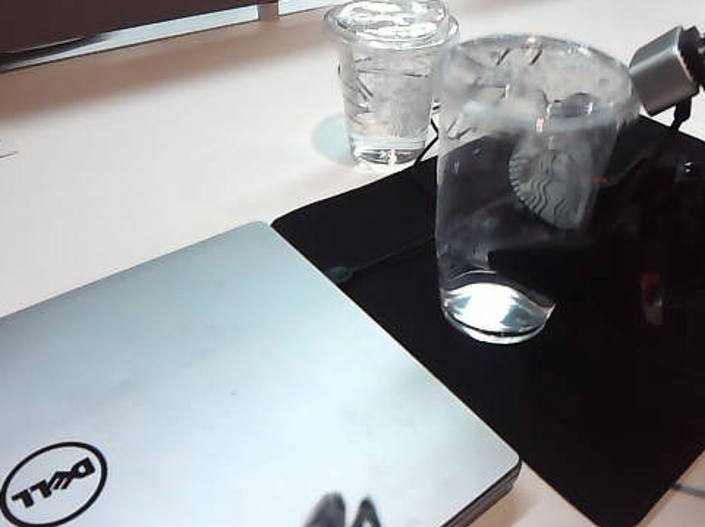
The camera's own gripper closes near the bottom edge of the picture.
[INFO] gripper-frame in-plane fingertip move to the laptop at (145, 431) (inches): 4 left, 5 down
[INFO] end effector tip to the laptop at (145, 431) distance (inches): 9
